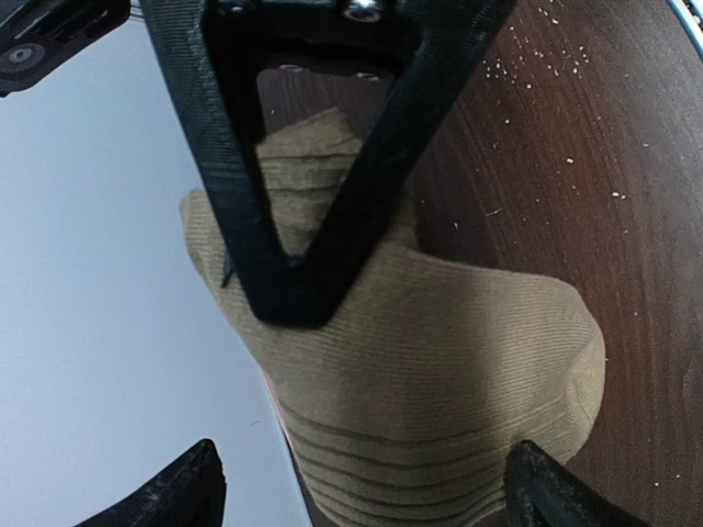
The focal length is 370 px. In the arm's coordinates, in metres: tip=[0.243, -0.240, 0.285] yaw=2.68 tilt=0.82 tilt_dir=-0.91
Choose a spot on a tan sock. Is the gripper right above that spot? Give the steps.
Tan sock: at (439, 351)
Spot straight below the gripper: (365, 466)
Error right in the picture: about 0.021 m
Error up in the picture: about 0.038 m
Picture right, in the arm's axes = (cos(yaw), sin(yaw)) = (cos(2.68), sin(2.68)) = (-0.895, 0.445)
Picture up, in the arm's axes = (-sin(yaw), cos(yaw)) = (-0.445, -0.895)
Move = error right * picture right + error up * picture up = 0.021 * (-0.895, 0.445) + 0.038 * (-0.445, -0.895) = (-0.036, -0.025) m
Goal = tip + move = (0.243, -0.240) + (-0.036, -0.025) = (0.207, -0.265) m
Length of the move = sqrt((-0.036)^2 + (-0.025)^2) = 0.044 m
Lined up (within 0.02 m)? 0.044 >= 0.02, so no
